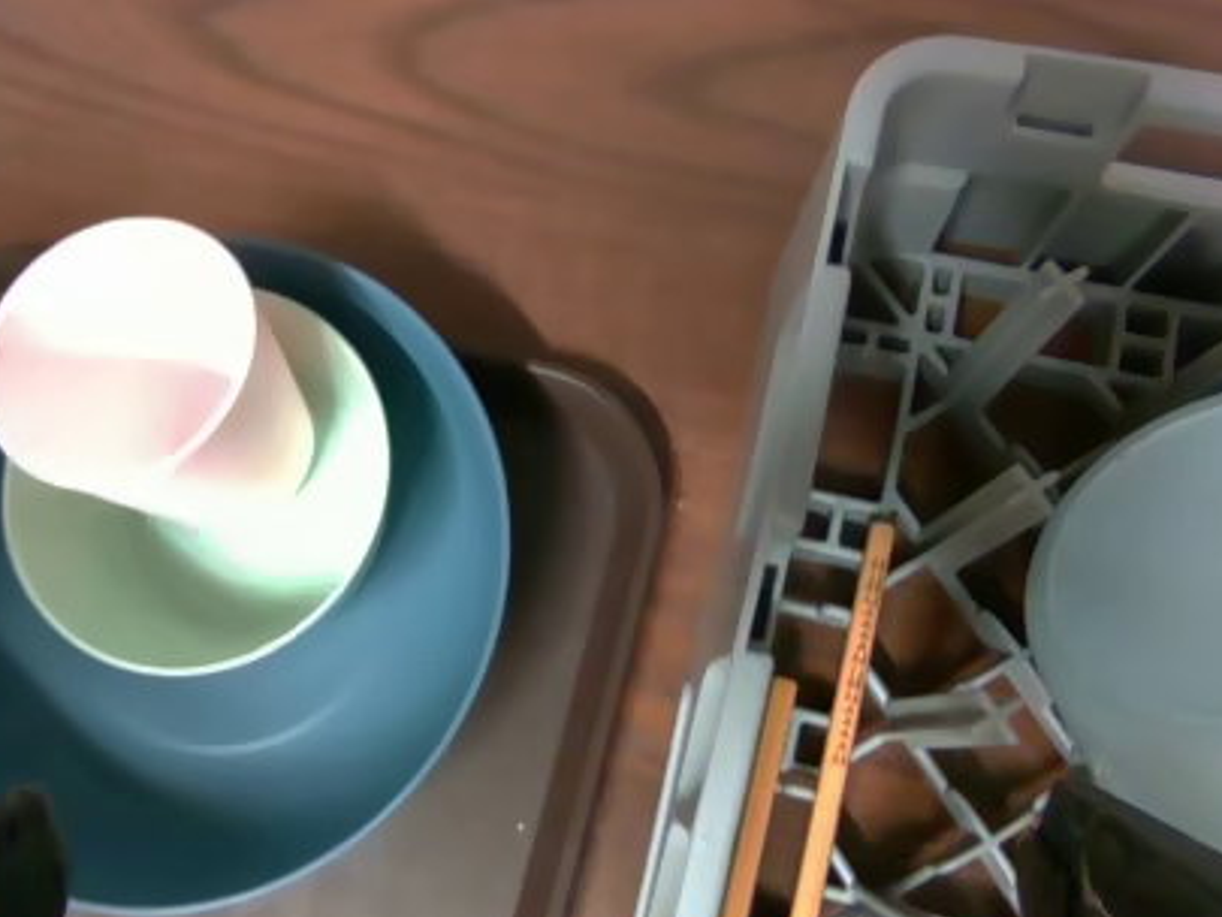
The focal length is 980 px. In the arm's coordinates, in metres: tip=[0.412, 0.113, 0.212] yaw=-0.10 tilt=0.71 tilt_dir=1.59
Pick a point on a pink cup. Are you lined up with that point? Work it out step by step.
Pink cup: at (146, 408)
Going straight down, the gripper lands at: (604, 816)
Offset right in the image: about -0.125 m
Offset up in the image: about 0.111 m
Image right, in the arm's axes = (cos(yaw), sin(yaw)) = (cos(-0.10), sin(-0.10)) = (0.995, -0.100)
Image up, in the arm's axes = (-sin(yaw), cos(yaw)) = (0.100, 0.995)
Move = offset right * image right + offset up * image up = -0.125 * (0.995, -0.100) + 0.111 * (0.100, 0.995) = (-0.113, 0.123) m
Goal = tip + move = (0.412, 0.113) + (-0.113, 0.123) = (0.299, 0.236) m
Length of the move = sqrt((-0.113)^2 + 0.123^2) = 0.167 m
Lined up (within 0.02 m)? 0.167 >= 0.02, so no
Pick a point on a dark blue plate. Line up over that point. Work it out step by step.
Dark blue plate: at (224, 773)
Going straight down, the gripper lands at: (604, 816)
Offset right in the image: about -0.121 m
Offset up in the image: about 0.012 m
Image right, in the arm's axes = (cos(yaw), sin(yaw)) = (cos(-0.10), sin(-0.10)) = (0.995, -0.100)
Image up, in the arm's axes = (-sin(yaw), cos(yaw)) = (0.100, 0.995)
Move = offset right * image right + offset up * image up = -0.121 * (0.995, -0.100) + 0.012 * (0.100, 0.995) = (-0.119, 0.024) m
Goal = tip + move = (0.412, 0.113) + (-0.119, 0.024) = (0.293, 0.137) m
Length of the move = sqrt((-0.119)^2 + 0.024^2) = 0.121 m
Lined up before moving (within 0.02 m)? 0.121 >= 0.02, so no
